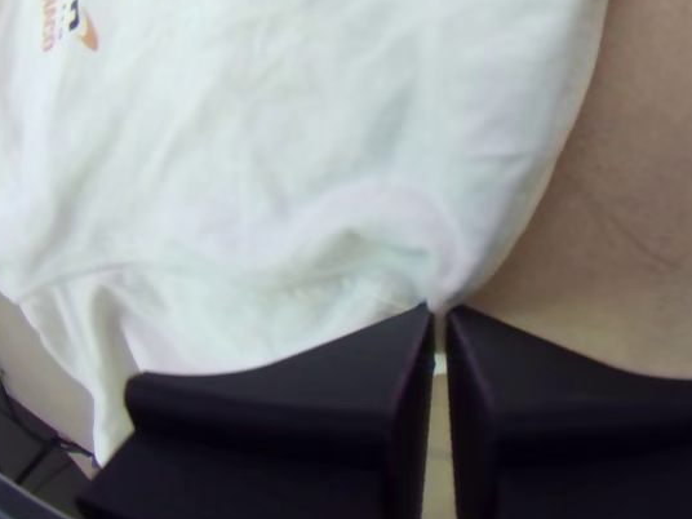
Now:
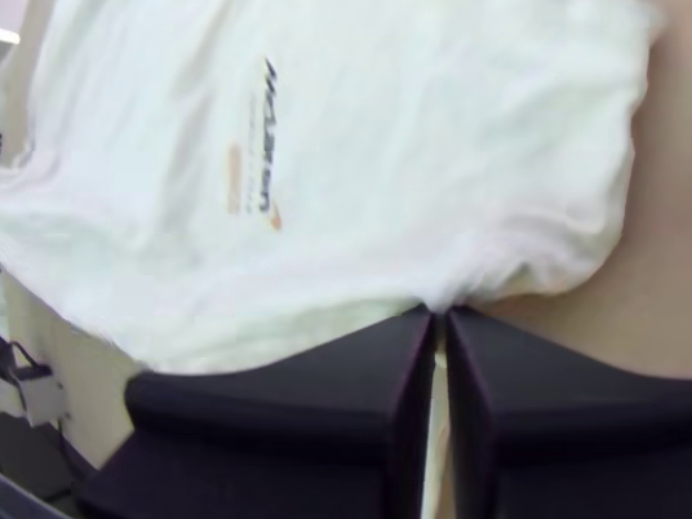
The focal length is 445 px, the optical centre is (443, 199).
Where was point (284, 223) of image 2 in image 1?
[100, 38]
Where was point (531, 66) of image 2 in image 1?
out of view
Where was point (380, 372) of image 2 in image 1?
on the gripper
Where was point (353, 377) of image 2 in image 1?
on the gripper
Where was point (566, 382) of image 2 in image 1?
on the gripper
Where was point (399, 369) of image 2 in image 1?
on the gripper
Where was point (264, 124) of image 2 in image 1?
out of view
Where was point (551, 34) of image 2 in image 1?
out of view
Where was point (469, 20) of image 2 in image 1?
out of view
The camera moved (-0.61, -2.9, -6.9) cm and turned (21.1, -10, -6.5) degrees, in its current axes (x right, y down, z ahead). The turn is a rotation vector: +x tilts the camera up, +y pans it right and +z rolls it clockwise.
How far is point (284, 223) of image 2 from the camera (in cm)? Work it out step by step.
In image 1: (100, 38)
Lens distortion: too large to triangulate
Depth ≈ 20.0 cm
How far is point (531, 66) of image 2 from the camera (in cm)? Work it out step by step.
In image 1: out of view, so can't triangulate
Depth ≈ 15.1 cm
